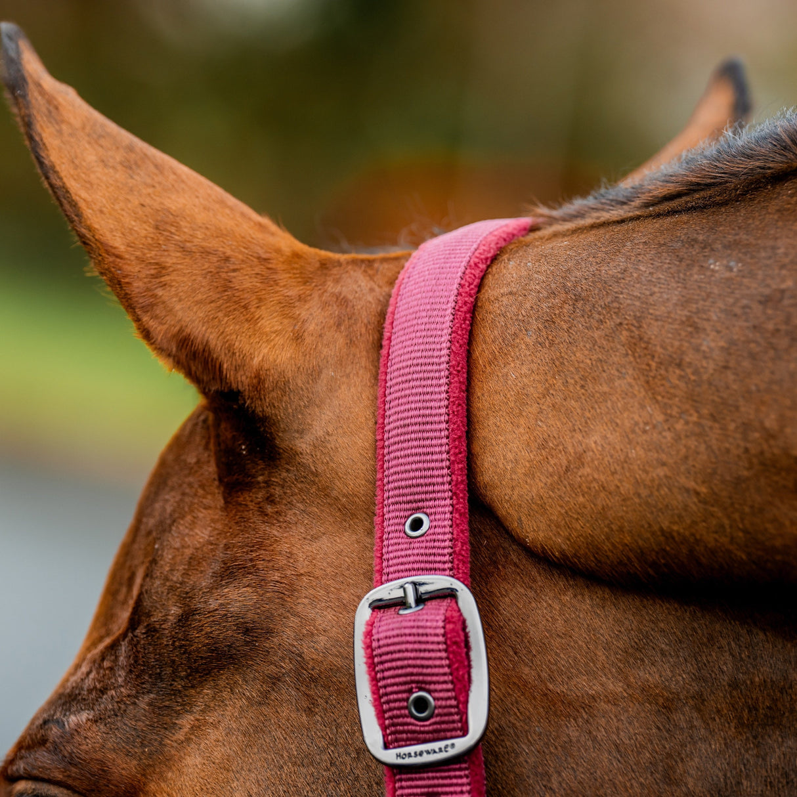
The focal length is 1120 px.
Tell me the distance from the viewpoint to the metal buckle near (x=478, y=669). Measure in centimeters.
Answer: 32.1
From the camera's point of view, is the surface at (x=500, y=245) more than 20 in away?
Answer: no
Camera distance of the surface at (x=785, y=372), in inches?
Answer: 11.6
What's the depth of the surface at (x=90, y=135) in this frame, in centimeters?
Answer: 36.4
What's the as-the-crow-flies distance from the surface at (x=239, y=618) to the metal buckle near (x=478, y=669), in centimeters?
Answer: 8.2
